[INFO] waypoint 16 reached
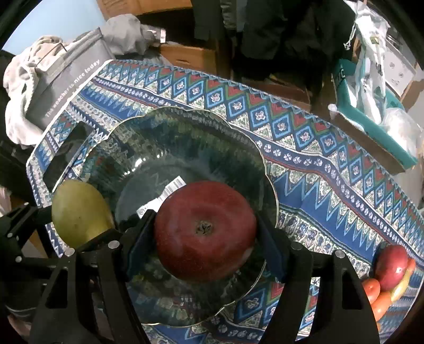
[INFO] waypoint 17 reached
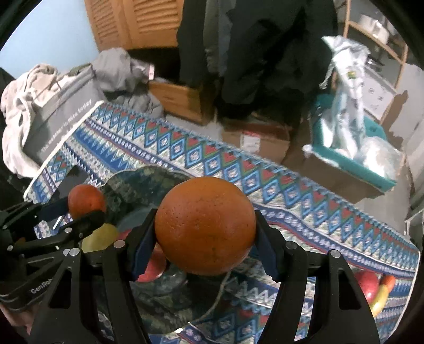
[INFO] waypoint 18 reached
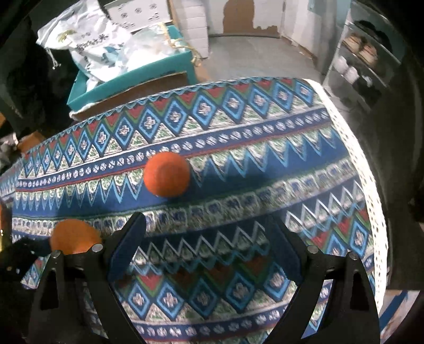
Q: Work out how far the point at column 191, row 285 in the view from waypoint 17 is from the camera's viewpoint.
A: ~184 millimetres
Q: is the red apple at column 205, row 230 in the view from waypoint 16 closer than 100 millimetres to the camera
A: yep
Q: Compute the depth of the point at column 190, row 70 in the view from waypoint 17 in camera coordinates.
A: ~464 millimetres
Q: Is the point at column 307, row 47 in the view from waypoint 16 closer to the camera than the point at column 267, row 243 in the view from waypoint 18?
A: nope
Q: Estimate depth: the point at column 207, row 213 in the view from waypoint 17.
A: ~83 millimetres
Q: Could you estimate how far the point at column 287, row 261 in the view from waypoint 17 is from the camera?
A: ~62 millimetres
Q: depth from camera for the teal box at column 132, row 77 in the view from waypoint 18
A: ~309 millimetres
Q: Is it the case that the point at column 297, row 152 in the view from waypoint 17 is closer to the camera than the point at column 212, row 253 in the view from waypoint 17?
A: nope
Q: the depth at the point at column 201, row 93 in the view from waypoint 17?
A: ~664 millimetres
